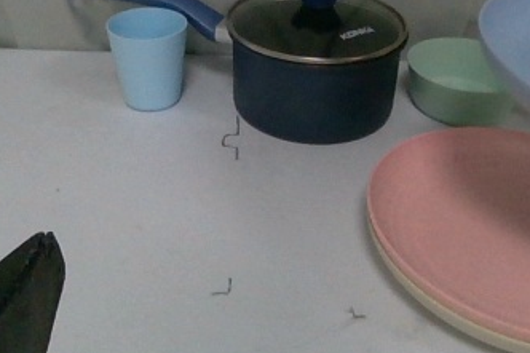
The pink plate at pixel x=486, y=214 is located 42.8 cm from the end effector's fingertips.
